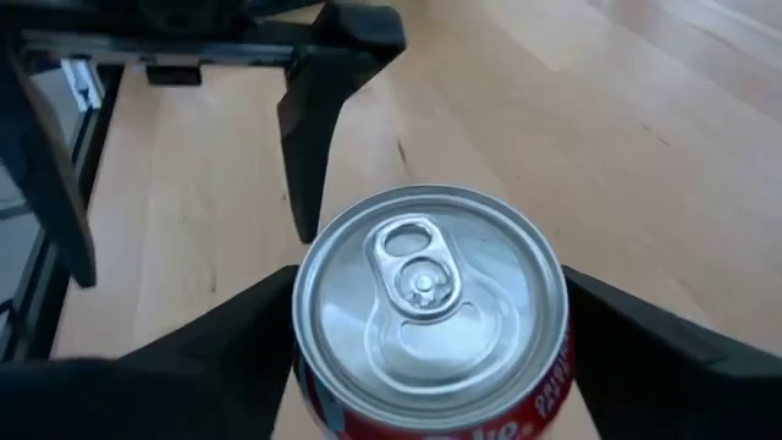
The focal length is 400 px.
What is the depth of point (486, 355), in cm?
7.6
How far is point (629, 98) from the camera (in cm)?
29.7
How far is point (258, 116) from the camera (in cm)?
34.3
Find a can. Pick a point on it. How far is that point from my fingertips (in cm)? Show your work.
Where the fingertips would meet: at (430, 290), depth ≈ 10.9 cm
Can: at (433, 323), depth ≈ 8.0 cm
Forward = object depth - fingertip depth = 8.0 - 10.9 = -2.9 cm
Right of the fingertips ≈ -0.2 cm
Down from the fingertips ≈ 0.2 cm
Distance = √(forward² + right² + down²) = √((-2.9)² + (-0.2)² + 0.2²) = 2.9 cm
